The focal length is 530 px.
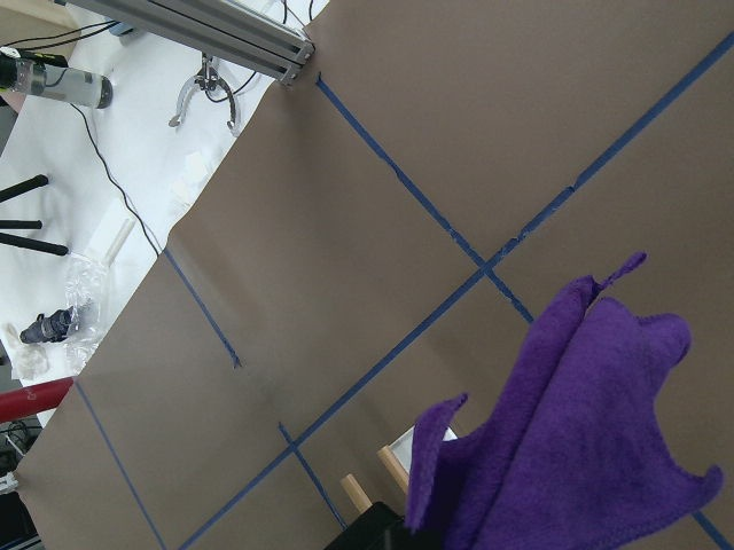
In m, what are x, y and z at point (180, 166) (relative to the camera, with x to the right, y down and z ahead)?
(-0.362, -0.206, 1.024)

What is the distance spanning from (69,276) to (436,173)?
3.220 ft

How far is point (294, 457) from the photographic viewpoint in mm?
794

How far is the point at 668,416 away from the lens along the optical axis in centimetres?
53.1

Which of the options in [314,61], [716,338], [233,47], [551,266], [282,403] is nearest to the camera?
[716,338]

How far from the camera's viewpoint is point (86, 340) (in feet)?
3.953

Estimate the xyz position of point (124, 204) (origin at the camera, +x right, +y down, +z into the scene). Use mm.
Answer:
(-516, -146, 1122)

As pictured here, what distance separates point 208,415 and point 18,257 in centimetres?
83.5

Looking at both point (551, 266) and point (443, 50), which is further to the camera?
point (443, 50)

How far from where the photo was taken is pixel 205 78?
967 mm

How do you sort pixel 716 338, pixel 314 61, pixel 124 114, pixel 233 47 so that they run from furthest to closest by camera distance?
pixel 124 114, pixel 314 61, pixel 233 47, pixel 716 338

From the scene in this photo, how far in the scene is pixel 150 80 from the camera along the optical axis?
1.053 metres

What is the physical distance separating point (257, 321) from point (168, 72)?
21.79 inches

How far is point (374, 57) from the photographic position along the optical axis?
67.4cm

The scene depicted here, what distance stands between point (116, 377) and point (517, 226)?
81.2 centimetres

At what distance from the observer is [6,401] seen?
3.697 ft

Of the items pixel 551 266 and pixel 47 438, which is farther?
pixel 47 438

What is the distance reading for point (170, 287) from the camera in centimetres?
91.2

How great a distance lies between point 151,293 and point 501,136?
0.662m

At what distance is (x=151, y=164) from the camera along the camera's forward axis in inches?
42.04

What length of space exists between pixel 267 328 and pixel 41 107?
36.20 inches

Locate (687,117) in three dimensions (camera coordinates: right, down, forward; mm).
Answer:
(304, -149, 504)

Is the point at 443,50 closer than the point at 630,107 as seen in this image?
No
